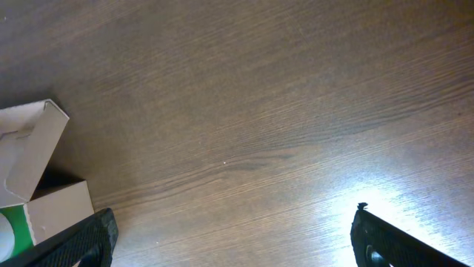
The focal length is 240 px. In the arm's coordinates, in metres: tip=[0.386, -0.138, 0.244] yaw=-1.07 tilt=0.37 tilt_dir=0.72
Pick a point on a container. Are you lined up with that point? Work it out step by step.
Container: pixel (33, 155)
Where the gripper would land: (250, 144)
Gap right in the image: about -0.276 m
Gap up in the image: about -0.010 m
Image right, in the arm's axes = (cos(yaw), sin(yaw)) = (cos(-1.07), sin(-1.07)) = (0.480, -0.877)
Image up, in the arm's axes = (-sin(yaw), cos(yaw)) = (0.877, 0.480)
Move = gap right * image right + gap up * image up = -0.276 * (0.480, -0.877) + (-0.010) * (0.877, 0.480) = (-0.141, 0.237) m
Goal = tip + move = (0.386, -0.138) + (-0.141, 0.237) = (0.245, 0.099) m
Distance to move = sqrt((-0.141)^2 + 0.237^2) = 0.276 m
Lined up (within 0.02 m)? 0.276 >= 0.02, so no
